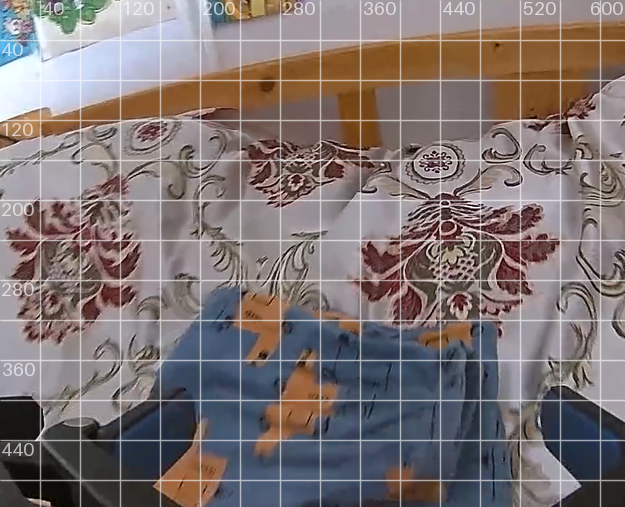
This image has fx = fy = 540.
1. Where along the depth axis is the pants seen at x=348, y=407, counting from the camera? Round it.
31 centimetres
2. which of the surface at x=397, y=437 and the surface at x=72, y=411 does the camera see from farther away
The surface at x=72, y=411
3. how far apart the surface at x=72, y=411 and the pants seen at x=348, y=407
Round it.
23 centimetres
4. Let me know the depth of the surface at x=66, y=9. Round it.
76 centimetres
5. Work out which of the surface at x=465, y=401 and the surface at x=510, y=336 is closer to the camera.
The surface at x=465, y=401
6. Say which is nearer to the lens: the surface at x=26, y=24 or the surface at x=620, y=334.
The surface at x=620, y=334
